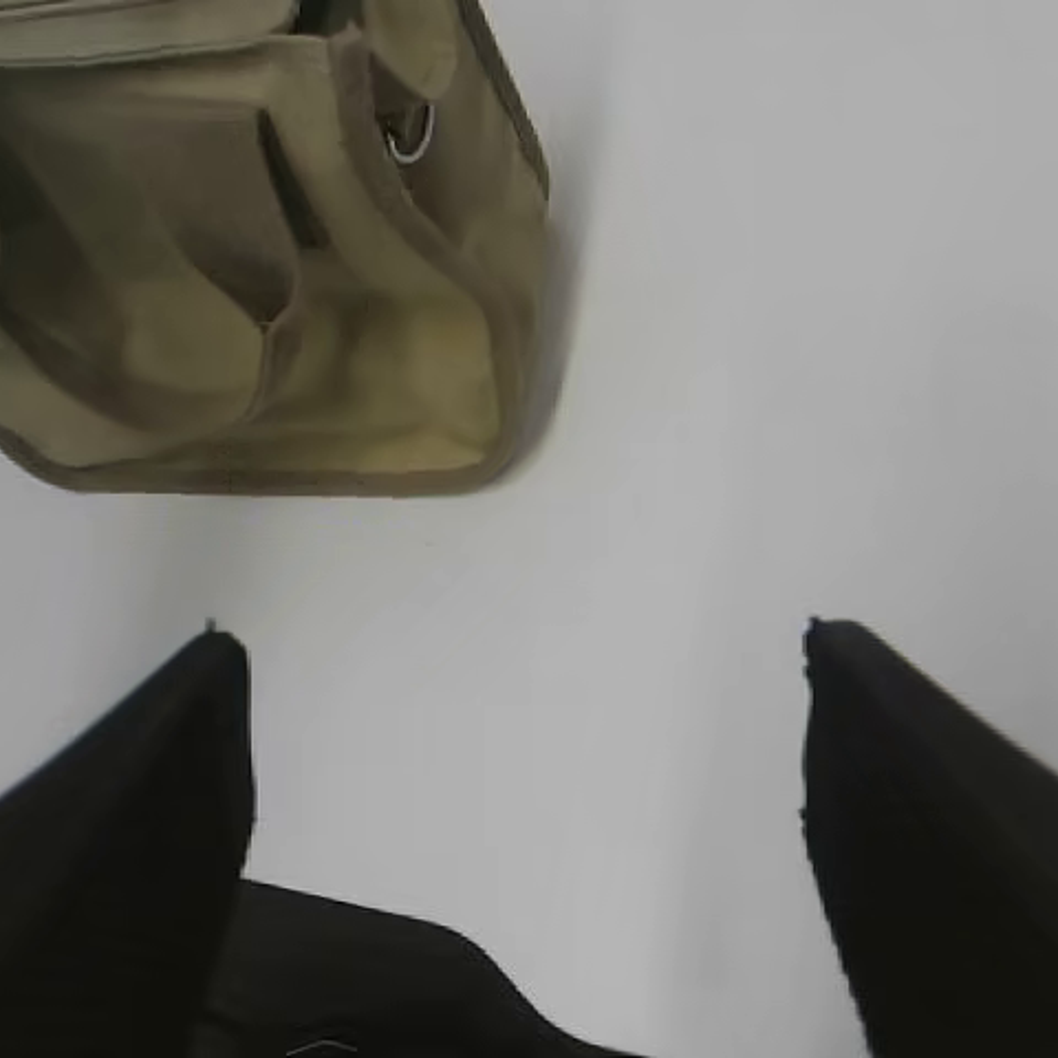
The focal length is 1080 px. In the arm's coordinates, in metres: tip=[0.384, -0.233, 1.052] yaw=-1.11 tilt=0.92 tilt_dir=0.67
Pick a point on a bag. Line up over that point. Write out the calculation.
Bag: at (225, 287)
Where the gripper would land: (733, 928)
Offset right in the image ≈ -0.137 m
Offset up in the image ≈ 0.191 m
Image right, in the arm's axes = (cos(yaw), sin(yaw)) = (cos(-1.11), sin(-1.11)) = (0.445, -0.896)
Image up, in the arm's axes = (-sin(yaw), cos(yaw)) = (0.896, 0.445)
Move = offset right × image right + offset up × image up = -0.137 × (0.445, -0.896) + 0.191 × (0.896, 0.445) = (0.110, 0.208) m
Target = tip + move = (0.384, -0.233) + (0.110, 0.208) = (0.494, -0.025) m
Distance to move = √(0.110² + 0.208²) = 0.235 m
Lined up before the move (within 0.02 m)? 0.235 ≥ 0.02, so no
